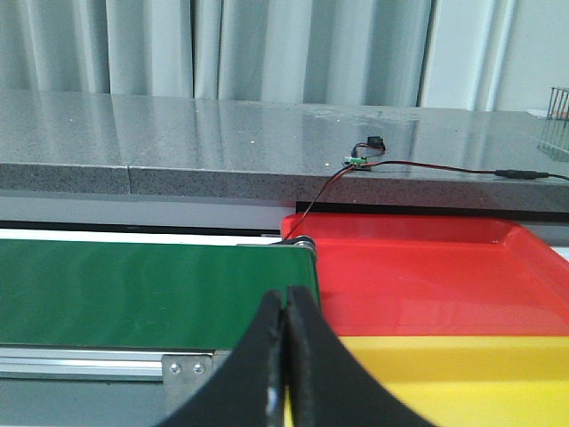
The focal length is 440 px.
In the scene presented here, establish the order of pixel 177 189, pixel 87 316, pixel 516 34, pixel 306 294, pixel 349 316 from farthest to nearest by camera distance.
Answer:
pixel 516 34 > pixel 177 189 > pixel 349 316 > pixel 87 316 > pixel 306 294

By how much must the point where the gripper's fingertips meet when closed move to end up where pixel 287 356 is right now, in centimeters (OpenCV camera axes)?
(-0.2, 0.0, -2.5)

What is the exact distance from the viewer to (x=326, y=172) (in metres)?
0.581

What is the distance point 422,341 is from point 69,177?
0.462 metres

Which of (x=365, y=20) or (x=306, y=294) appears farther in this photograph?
(x=365, y=20)

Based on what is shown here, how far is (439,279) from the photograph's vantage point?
516mm

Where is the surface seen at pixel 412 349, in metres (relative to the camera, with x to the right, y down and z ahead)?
(0.105, 0.118, 0.357)

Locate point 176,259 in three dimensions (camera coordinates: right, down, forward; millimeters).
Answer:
(-96, 51, 400)

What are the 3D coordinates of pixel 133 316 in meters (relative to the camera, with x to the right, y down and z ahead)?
(-0.108, 0.083, 0.322)

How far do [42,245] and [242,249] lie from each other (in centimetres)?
18.9

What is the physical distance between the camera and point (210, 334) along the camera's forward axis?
0.307 metres

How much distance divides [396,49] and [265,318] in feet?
3.838

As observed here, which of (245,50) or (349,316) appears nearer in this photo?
(349,316)

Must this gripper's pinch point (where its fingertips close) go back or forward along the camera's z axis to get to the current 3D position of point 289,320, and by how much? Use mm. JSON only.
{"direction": "back", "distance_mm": 23}

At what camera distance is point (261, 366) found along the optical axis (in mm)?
77

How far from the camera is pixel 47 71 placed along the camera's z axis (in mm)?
1155

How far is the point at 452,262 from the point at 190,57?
0.861m

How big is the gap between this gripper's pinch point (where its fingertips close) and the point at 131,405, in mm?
246

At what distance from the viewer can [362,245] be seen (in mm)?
590

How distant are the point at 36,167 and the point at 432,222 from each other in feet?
1.703

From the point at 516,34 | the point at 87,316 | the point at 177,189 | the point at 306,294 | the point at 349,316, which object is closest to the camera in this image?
the point at 306,294

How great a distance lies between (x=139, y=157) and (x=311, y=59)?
674mm

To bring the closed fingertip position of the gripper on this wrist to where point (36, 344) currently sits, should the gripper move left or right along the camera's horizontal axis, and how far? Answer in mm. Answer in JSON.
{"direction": "left", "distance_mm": 165}

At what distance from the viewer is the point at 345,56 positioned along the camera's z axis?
3.780 feet

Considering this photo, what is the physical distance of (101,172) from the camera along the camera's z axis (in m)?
0.564

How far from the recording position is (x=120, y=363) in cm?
29.2

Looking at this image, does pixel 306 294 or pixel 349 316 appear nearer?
pixel 306 294
